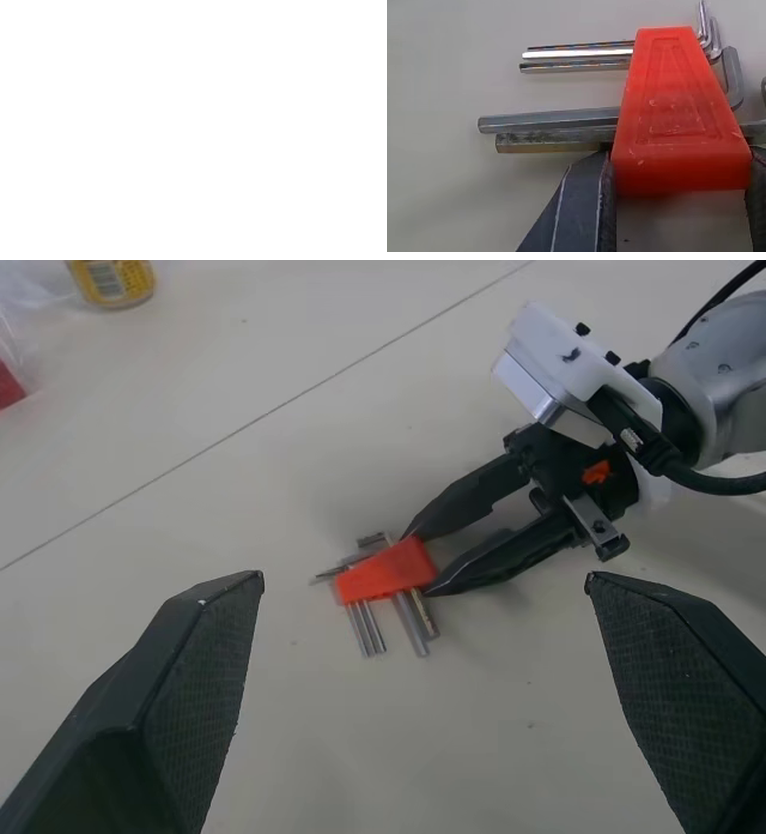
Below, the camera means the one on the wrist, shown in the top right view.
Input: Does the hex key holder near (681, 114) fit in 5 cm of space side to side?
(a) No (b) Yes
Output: b
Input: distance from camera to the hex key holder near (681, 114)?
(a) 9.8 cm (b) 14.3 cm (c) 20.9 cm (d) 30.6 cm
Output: a
